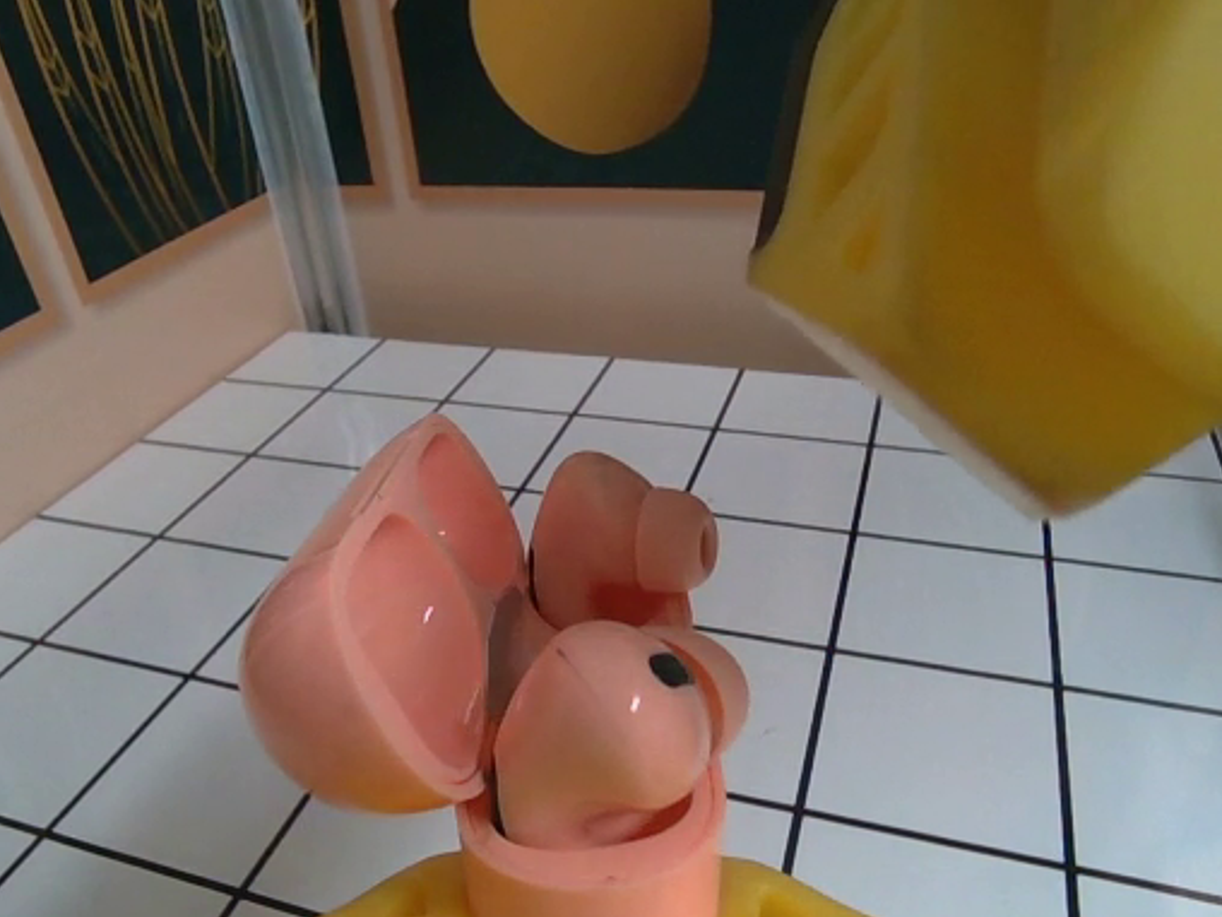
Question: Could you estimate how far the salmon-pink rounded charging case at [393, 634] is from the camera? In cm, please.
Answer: Roughly 7.6 cm.

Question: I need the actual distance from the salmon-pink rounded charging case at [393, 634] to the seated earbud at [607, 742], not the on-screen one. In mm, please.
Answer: Approximately 20 mm.

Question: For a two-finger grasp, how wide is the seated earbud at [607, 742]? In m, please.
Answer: Approximately 0.016 m.

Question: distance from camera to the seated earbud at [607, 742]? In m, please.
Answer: 0.070 m from the camera.

